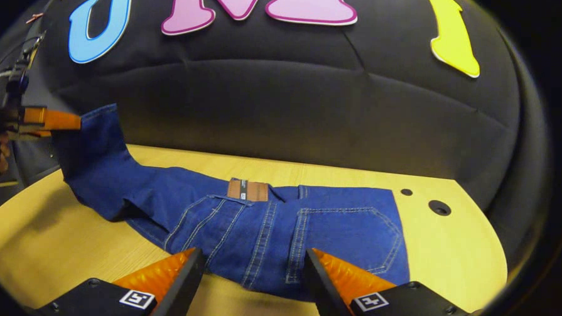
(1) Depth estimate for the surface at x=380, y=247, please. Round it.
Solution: 18 centimetres.
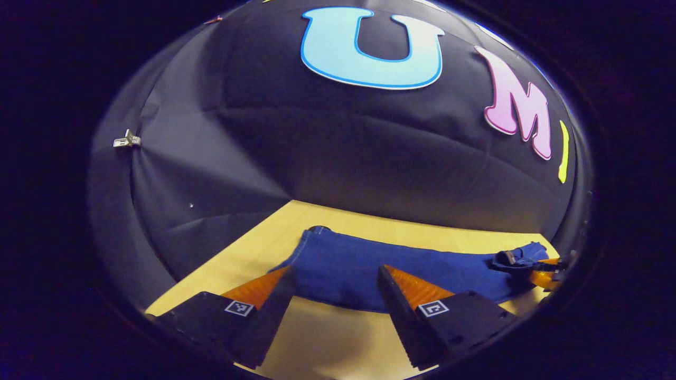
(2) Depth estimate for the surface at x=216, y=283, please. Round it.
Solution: 17 centimetres.
